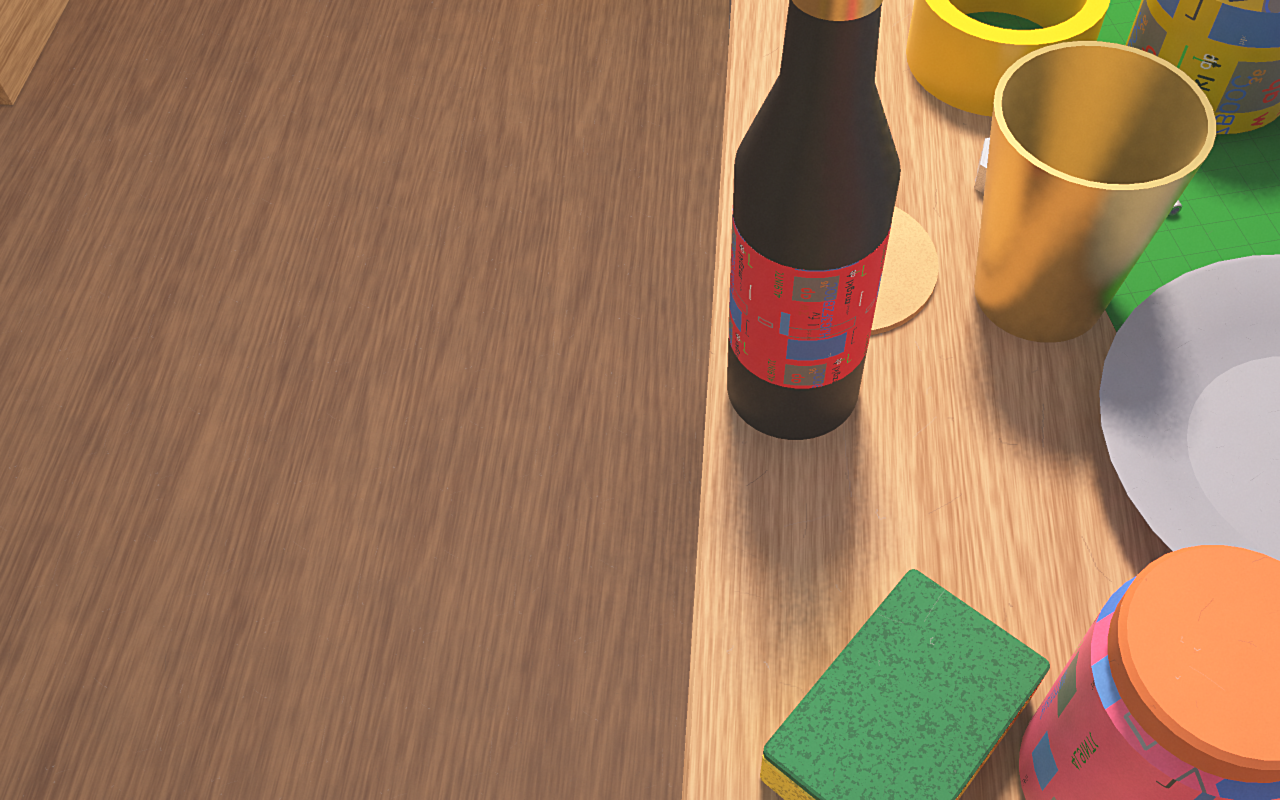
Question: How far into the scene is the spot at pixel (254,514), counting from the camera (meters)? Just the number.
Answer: 1.59

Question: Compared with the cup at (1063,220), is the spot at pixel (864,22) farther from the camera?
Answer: No

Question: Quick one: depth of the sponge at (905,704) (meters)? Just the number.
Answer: 0.44

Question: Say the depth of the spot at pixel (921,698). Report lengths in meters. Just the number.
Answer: 0.44

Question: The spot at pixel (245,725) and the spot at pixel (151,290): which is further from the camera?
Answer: spot at pixel (151,290)

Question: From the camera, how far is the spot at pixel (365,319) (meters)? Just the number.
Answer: 1.76

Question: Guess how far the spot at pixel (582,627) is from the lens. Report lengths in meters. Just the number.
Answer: 1.48

